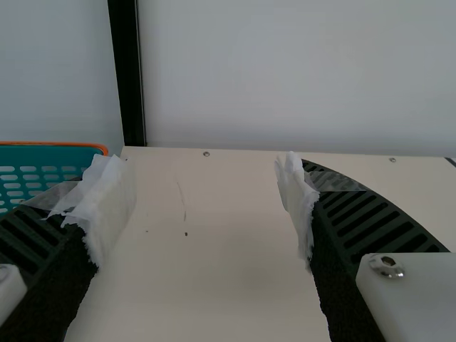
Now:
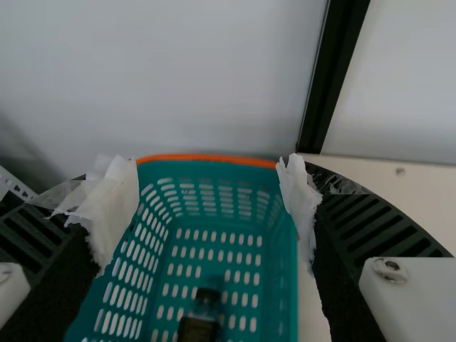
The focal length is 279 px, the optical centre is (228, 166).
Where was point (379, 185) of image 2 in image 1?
[191, 161]
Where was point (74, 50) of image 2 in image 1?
out of view
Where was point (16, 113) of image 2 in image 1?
out of view
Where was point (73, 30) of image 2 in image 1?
out of view
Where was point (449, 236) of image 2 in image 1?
[239, 188]
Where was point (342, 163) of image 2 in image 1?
[163, 148]
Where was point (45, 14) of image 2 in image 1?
out of view
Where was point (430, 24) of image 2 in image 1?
[193, 33]
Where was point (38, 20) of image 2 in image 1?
out of view
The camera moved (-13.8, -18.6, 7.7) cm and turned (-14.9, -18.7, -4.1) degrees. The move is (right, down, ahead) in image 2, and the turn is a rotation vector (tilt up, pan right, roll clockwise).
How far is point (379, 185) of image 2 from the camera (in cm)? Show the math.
In image 1: (191, 161)
Lens distortion: small
Without the rotation = (191, 161) rotated by (14.9, 18.7, 4.1) degrees = (287, 86)
Parallax in y = 86 - 185 = -99 px
Pixels from centre = 86 - 166 = -80 px
Depth = (focal length * move down - pixels from centre * move ahead) / parallax = (279 * (-18.6) - (-80) * 7.7) / (-99) = (-5189.4 - (-616)) / (-99) = -4573.4 / (-99) = 46.2 cm
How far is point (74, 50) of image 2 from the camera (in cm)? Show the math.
In image 1: out of view, so can't triangulate
Depth ≈ 46.2 cm
